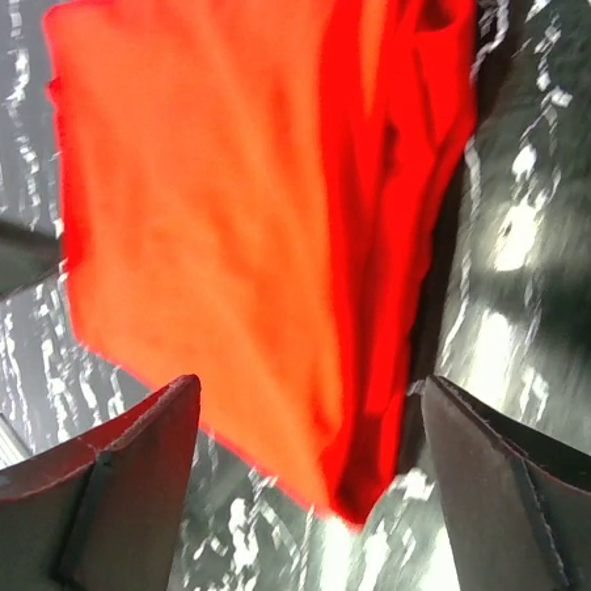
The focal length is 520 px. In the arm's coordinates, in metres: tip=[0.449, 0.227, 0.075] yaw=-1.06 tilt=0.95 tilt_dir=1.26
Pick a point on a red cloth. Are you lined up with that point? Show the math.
Red cloth: at (260, 151)
Where the gripper would land if it went straight down: (406, 351)
Offset right in the image ~ -0.044 m
Offset up in the image ~ 0.069 m
Image right, in the arm's axes = (cos(yaw), sin(yaw)) = (cos(-1.06), sin(-1.06)) = (0.489, -0.872)
Image up, in the arm's axes = (-sin(yaw), cos(yaw)) = (0.872, 0.489)
Move = offset right * image right + offset up * image up = -0.044 * (0.489, -0.872) + 0.069 * (0.872, 0.489) = (0.039, 0.072) m
Target = tip + move = (0.449, 0.227) + (0.039, 0.072) = (0.488, 0.299) m
Length of the move = sqrt(0.039**2 + 0.072**2) = 0.082 m
Lined up (within 0.02 m)? 0.082 >= 0.02, so no
